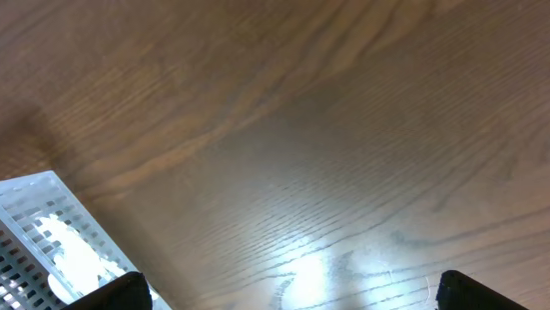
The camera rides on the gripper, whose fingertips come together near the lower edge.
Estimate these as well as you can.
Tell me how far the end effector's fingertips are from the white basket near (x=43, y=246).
322 millimeters
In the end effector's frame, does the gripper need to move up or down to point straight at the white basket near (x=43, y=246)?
down
